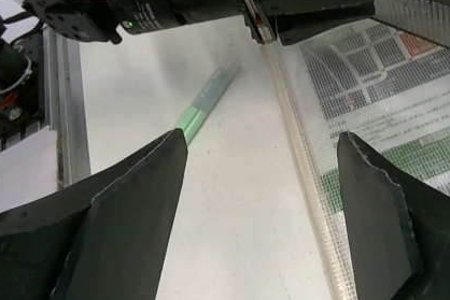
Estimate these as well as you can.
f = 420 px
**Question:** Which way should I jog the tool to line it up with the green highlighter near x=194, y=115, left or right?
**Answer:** Compared with the jaws, the green highlighter near x=194, y=115 is off to the left.

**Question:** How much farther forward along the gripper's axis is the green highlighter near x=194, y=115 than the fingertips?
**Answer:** The axial distance from the jaws to the green highlighter near x=194, y=115 is 18.2 cm.

